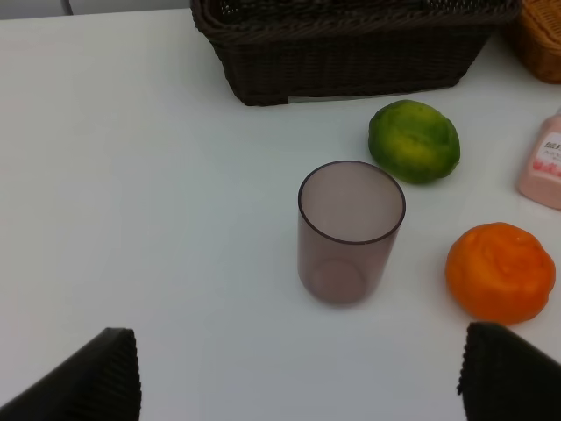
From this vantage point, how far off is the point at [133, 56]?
56.1 centimeters.

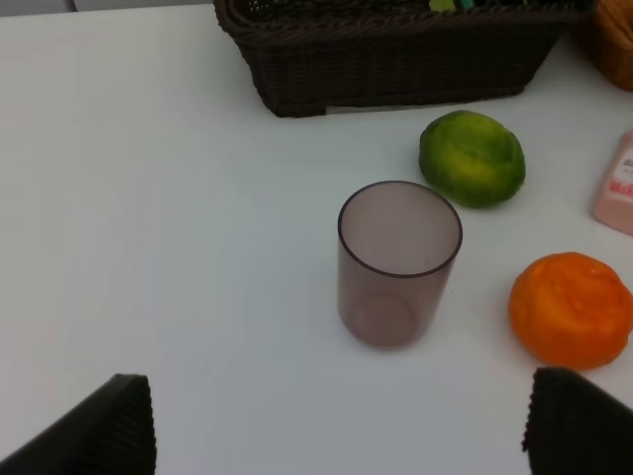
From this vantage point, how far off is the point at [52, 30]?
58.5 centimeters.

